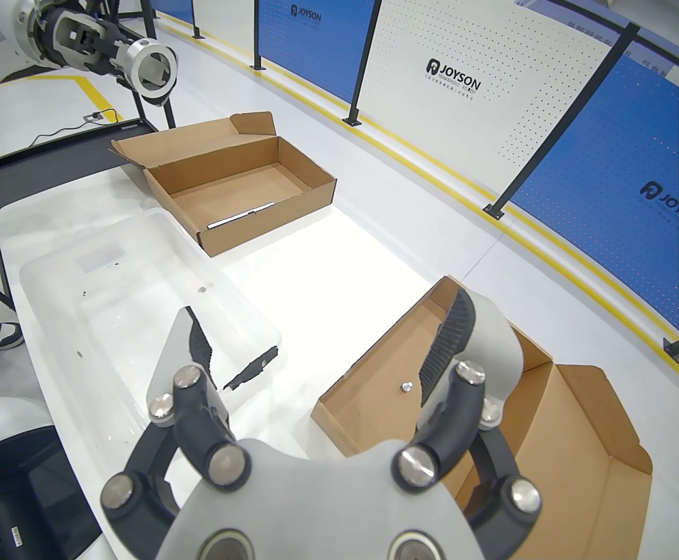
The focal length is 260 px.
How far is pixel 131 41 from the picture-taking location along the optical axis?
0.733 ft

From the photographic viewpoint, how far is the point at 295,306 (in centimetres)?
42.8

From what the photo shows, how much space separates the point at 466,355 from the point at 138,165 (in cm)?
65.0

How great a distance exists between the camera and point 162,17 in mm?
2772

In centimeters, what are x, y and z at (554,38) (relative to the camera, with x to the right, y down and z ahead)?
(102.6, -111.8, 102.9)

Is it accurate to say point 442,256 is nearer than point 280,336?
No

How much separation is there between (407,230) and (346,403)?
120.3 centimetres

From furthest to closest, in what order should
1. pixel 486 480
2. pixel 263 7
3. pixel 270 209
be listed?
pixel 263 7 → pixel 270 209 → pixel 486 480

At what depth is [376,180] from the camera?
1606 millimetres

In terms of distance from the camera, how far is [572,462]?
31.4 centimetres

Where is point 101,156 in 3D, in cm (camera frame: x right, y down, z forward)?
(-71.9, -37.9, 74.4)

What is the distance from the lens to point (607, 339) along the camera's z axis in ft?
4.126

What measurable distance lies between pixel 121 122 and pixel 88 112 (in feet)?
3.774

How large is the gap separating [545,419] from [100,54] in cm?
65.3

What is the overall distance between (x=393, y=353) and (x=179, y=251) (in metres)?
0.393

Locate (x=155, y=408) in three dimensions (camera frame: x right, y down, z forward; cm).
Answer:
(-5.3, 3.9, 7.5)

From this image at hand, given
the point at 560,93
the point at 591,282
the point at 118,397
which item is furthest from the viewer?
the point at 591,282

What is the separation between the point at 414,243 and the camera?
136.0 centimetres

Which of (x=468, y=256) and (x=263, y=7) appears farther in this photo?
(x=263, y=7)

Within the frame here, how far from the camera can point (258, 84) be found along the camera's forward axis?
2.104 meters

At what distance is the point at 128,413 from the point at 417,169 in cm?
183.6

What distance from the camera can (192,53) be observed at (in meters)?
2.324

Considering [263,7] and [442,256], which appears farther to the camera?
[263,7]
